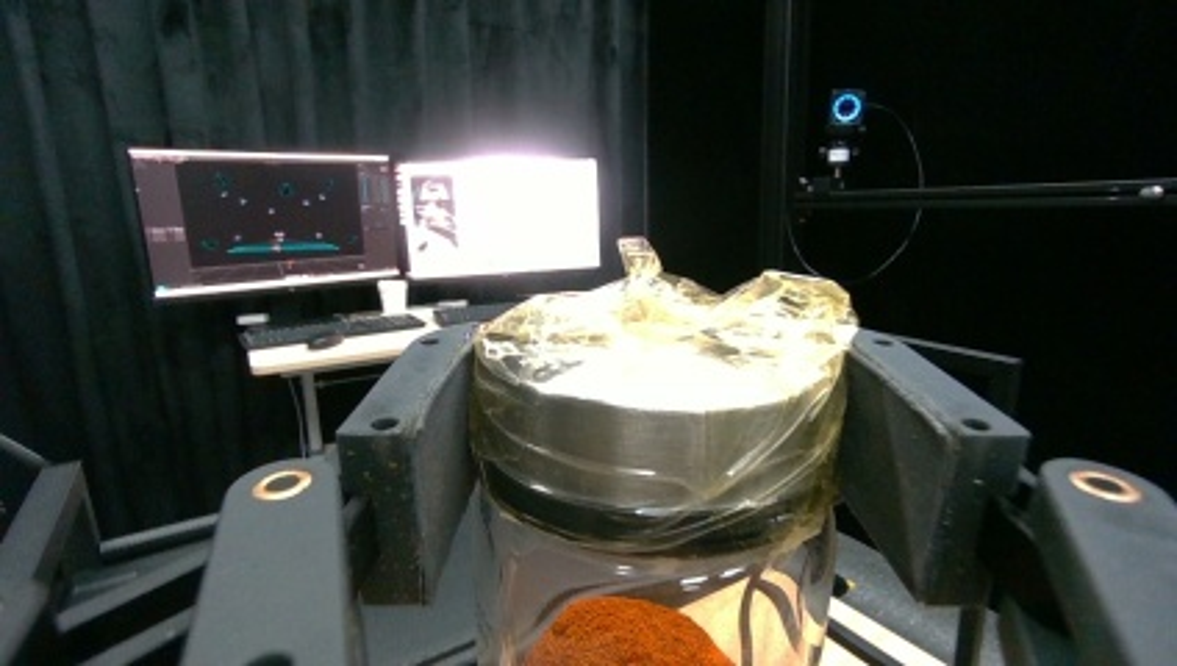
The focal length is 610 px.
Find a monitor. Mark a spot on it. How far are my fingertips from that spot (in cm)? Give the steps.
Where the fingertips would meet: pixel (638, 374), depth ≈ 11.4 cm
Monitor: pixel (262, 220), depth ≈ 166.3 cm
Ahead = object depth - fingertip depth = 166.3 - 11.4 = 154.9 cm
Right of the fingertips ≈ -90.9 cm
Down from the fingertips ≈ -32.4 cm
Distance = √(ahead² + right² + down²) = √(154.9² + (-90.9)² + (-32.4)²) = 182.5 cm
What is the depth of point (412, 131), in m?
2.035
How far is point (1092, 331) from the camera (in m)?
0.969
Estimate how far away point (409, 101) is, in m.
2.017
